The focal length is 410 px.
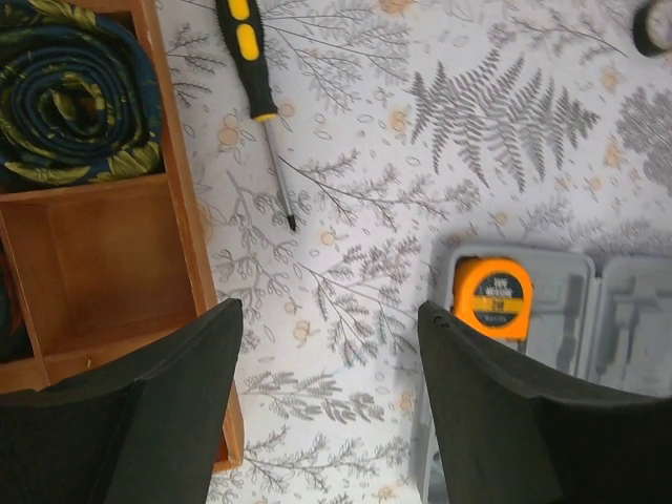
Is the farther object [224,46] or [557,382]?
[224,46]

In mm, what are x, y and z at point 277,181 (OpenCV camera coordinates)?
(-40, -50, 271)

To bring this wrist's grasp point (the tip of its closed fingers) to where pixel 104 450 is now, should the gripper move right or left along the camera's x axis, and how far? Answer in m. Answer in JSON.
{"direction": "left", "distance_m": 0.032}

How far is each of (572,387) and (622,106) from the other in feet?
1.116

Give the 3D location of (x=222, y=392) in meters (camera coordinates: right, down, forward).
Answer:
(-0.035, 0.041, 0.123)

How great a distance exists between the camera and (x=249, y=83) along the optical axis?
24.6 cm

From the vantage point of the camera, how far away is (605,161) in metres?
0.322

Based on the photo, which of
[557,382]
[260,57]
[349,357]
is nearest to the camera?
[557,382]

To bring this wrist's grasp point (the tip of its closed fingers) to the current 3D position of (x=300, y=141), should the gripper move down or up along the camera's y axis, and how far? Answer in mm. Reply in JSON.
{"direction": "up", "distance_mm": 96}

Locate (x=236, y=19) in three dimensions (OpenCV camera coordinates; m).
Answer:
(-0.059, -0.137, 0.233)

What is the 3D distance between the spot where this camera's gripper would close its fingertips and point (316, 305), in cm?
13.9

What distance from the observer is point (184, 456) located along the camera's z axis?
9.3cm

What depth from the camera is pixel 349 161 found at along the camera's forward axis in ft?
0.919

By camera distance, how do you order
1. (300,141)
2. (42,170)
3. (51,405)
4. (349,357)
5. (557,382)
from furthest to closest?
(349,357) > (300,141) > (42,170) > (557,382) > (51,405)

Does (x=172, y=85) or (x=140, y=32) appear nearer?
(x=140, y=32)

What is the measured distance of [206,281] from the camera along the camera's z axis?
24.0cm

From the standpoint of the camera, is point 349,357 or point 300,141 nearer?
point 300,141

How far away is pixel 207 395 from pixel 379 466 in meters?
0.246

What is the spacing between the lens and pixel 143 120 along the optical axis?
0.207m

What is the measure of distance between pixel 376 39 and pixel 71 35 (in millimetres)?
178

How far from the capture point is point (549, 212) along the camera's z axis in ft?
1.040

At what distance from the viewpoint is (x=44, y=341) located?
21.3cm

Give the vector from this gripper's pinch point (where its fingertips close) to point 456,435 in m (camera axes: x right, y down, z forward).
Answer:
(0.034, 0.027, -0.046)

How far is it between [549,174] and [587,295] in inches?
3.81

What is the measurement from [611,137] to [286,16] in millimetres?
265

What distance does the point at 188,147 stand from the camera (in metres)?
0.259

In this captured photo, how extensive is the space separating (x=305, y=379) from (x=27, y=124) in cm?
22.1
